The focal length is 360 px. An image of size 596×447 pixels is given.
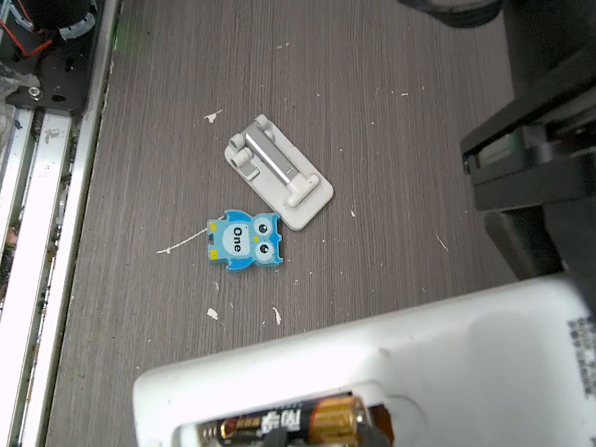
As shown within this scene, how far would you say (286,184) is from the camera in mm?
375

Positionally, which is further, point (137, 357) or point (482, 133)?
point (137, 357)

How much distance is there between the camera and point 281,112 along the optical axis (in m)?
0.42

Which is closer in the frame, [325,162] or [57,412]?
[57,412]

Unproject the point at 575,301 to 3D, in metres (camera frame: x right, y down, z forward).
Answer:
(0.072, 0.019, 0.088)

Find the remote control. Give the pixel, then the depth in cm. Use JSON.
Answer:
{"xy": [449, 359], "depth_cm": 9.2}

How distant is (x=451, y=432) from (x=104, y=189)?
1.154 feet

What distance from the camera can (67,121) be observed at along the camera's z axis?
14.29 inches

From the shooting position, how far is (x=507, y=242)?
0.12 metres

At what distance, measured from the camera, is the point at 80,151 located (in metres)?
0.36

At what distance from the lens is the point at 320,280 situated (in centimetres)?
37.7

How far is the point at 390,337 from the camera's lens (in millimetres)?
97

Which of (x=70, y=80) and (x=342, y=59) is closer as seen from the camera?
(x=70, y=80)

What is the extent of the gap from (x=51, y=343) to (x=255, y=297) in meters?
0.17

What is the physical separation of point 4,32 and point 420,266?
1.453ft

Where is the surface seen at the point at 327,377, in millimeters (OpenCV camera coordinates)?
(8, 40, 98)

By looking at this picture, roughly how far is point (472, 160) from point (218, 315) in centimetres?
27.8

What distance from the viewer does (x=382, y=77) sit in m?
0.47
